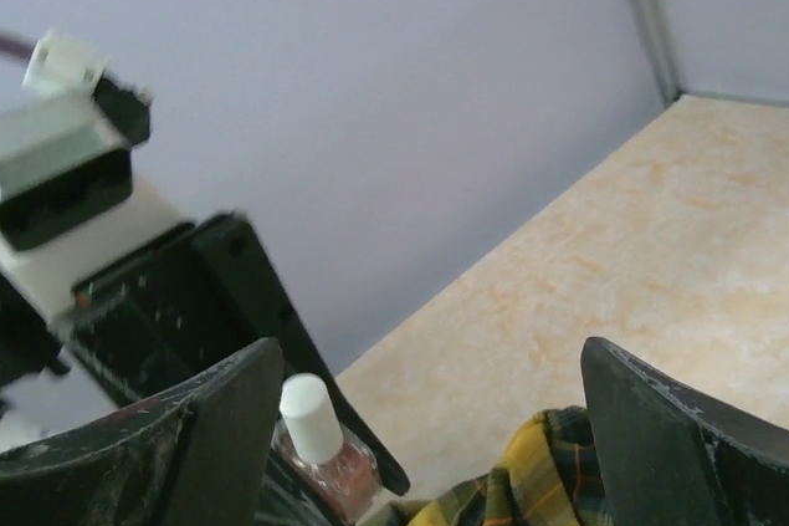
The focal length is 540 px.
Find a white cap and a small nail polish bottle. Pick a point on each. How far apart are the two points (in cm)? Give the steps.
White cap: at (306, 407), depth: about 16.6 cm
Small nail polish bottle: at (321, 448), depth: about 17.8 cm
Offset across the image: about 1.7 cm
Depth offset = 17.8 - 16.6 = 1.2 cm
Total distance = sqrt(offset across the image^2 + depth offset^2) = sqrt(1.7^2 + 1.2^2) = 2.1 cm
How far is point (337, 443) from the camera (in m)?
0.183
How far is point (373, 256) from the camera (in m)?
0.762
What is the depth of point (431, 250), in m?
0.796
